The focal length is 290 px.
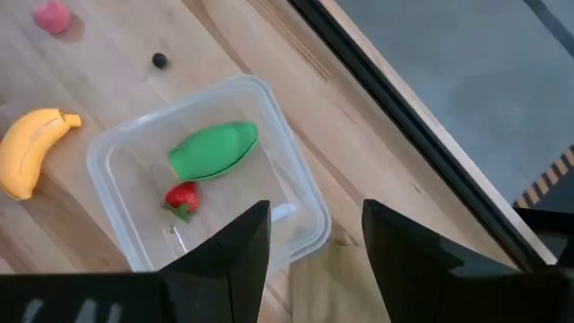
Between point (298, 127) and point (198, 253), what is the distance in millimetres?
269

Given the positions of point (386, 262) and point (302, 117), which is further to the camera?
point (302, 117)

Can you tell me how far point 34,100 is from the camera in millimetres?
302

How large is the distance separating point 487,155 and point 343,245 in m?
1.214

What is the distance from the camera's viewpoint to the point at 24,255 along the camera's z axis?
28.9cm

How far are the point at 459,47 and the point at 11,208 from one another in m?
1.502

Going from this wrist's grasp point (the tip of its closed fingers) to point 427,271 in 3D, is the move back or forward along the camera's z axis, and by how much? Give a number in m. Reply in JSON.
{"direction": "back", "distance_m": 0.046}

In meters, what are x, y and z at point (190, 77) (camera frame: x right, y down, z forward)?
(-0.113, -0.093, 0.320)

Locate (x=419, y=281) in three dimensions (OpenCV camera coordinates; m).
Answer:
(0.029, 0.028, 0.067)

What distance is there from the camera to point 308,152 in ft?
1.068

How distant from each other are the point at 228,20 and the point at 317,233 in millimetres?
257

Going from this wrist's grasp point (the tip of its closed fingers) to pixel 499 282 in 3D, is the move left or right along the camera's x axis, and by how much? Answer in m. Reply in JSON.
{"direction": "right", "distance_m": 0.022}

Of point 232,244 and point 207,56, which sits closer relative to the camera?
point 232,244

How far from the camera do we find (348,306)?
30.9 cm

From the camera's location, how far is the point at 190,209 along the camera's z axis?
0.936 feet

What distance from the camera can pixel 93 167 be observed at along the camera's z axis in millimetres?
240

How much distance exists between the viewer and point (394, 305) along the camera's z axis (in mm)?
81

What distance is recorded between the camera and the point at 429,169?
33.9 cm

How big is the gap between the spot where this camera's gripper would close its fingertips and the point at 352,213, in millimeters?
228

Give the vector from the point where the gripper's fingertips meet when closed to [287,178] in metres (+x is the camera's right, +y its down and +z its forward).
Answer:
(-0.016, 0.000, 0.212)

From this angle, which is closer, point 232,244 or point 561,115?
point 232,244

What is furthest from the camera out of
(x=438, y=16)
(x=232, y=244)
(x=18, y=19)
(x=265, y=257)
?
(x=438, y=16)

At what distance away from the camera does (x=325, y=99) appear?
33.2 centimetres

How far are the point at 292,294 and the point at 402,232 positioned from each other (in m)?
0.269

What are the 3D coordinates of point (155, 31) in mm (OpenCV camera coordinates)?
(-152, -144, 320)

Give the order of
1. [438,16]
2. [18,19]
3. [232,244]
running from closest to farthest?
[232,244] → [18,19] → [438,16]

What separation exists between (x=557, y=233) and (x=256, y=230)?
0.440 meters
